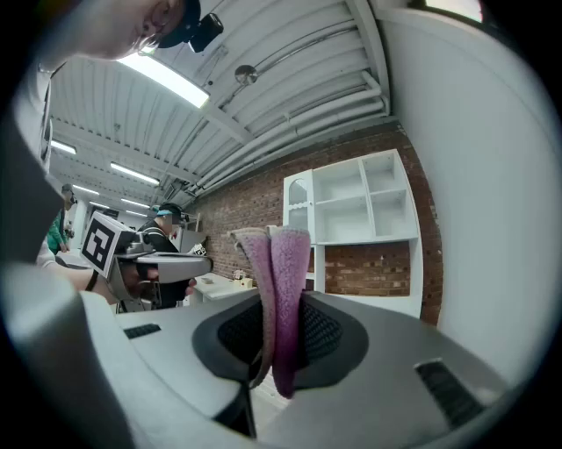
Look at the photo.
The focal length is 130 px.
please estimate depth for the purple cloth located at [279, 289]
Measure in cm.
Roughly 9 cm.
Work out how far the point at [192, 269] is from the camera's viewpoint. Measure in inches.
Roughly 6 in.
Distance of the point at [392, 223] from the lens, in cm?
Roughly 87 cm.
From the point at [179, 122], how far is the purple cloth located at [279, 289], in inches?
Roughly 104 in.
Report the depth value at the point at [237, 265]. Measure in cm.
Roughly 188 cm.
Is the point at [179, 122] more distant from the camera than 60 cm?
Yes.
